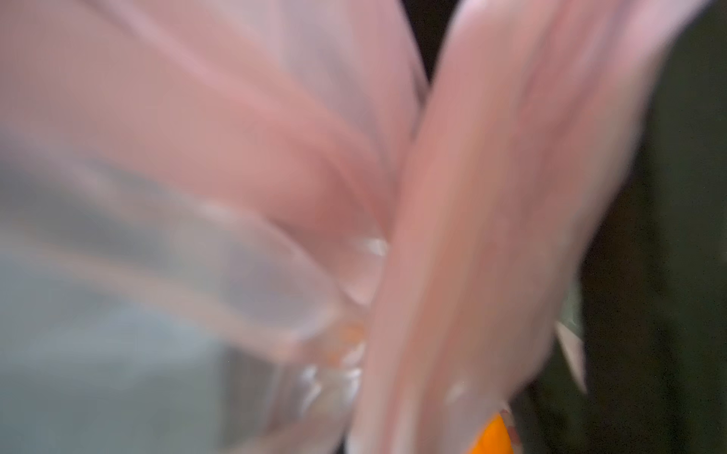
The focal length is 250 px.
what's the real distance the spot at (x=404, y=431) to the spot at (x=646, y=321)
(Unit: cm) 5.7 cm
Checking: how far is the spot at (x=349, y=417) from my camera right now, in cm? 6.6 cm
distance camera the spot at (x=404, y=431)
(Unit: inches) 2.6 in
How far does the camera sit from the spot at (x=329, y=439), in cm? 8.6 cm
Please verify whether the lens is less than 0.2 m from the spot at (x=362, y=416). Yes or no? yes
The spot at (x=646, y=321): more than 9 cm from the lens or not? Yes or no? no
